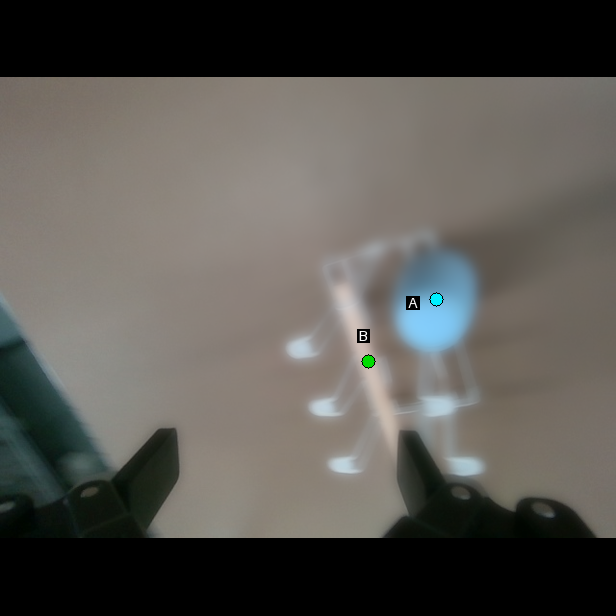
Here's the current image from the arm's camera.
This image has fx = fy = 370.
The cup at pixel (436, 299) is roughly 6.6cm across.
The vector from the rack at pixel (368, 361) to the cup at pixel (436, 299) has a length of 7.2cm.
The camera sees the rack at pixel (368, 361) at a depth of 30.2cm.
